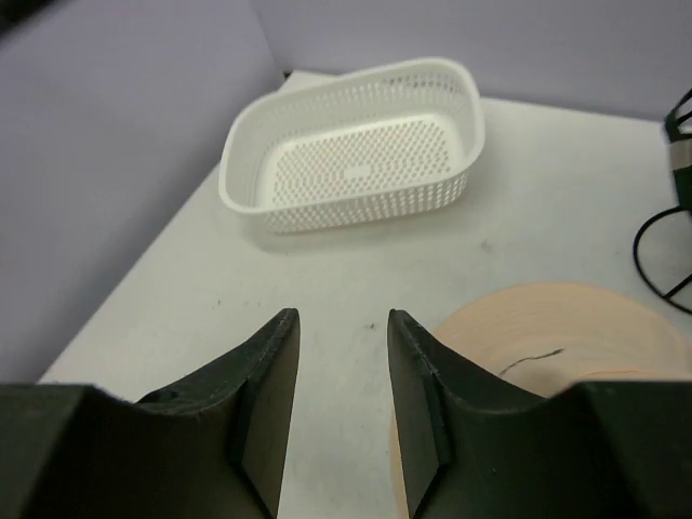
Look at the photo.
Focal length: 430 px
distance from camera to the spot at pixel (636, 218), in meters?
About 0.488m
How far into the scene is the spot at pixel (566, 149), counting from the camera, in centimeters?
About 56.6cm
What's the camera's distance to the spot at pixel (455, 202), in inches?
About 22.4in
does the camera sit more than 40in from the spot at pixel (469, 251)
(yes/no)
No
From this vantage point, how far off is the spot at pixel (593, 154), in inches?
About 21.7in
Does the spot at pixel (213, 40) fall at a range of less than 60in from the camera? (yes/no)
Yes
